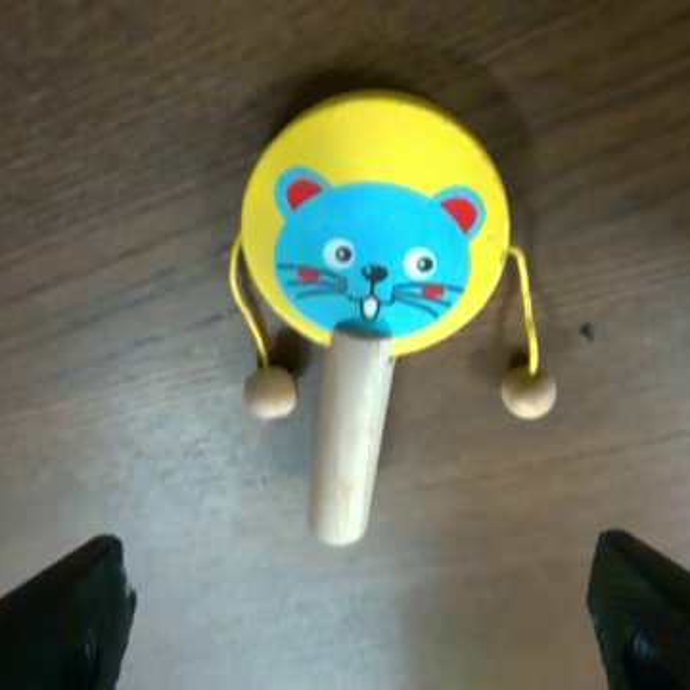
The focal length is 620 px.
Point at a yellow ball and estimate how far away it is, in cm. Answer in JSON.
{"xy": [528, 391], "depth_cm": 13.9}
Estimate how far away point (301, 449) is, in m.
0.161
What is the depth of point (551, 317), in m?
0.135
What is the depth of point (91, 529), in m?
0.185
